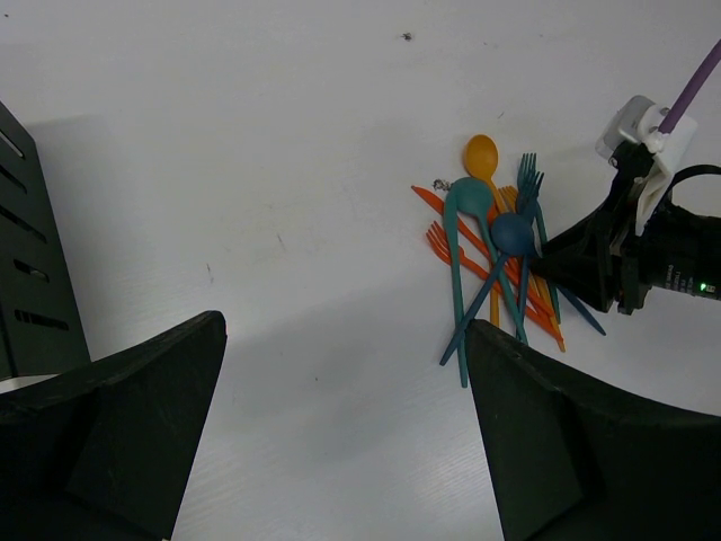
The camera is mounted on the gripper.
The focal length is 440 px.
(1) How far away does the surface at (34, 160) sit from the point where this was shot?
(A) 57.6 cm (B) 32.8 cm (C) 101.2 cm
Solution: B
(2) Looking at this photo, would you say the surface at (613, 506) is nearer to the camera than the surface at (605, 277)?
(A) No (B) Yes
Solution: B
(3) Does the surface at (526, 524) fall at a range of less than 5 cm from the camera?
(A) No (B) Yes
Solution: A
